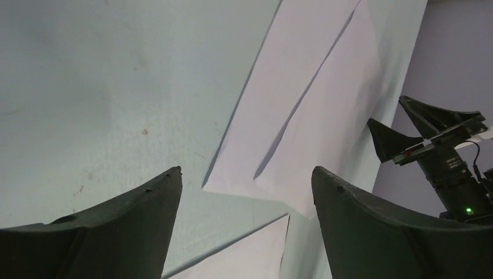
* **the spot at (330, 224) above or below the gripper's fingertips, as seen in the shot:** Below.
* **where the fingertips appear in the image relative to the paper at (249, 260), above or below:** Above.
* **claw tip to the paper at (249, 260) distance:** 23.7 cm.
